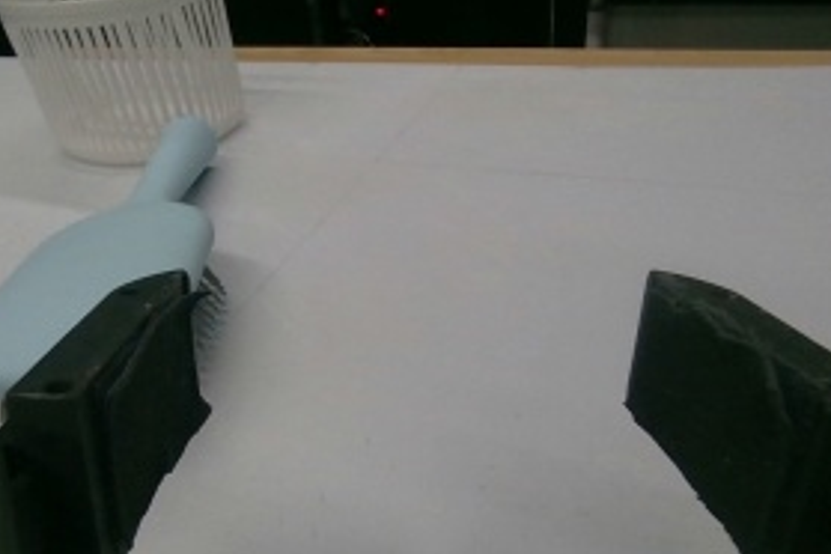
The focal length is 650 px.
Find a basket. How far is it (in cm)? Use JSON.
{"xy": [120, 64], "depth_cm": 33.7}
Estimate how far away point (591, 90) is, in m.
0.381
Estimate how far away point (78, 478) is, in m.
0.068
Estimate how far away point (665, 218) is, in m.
0.267
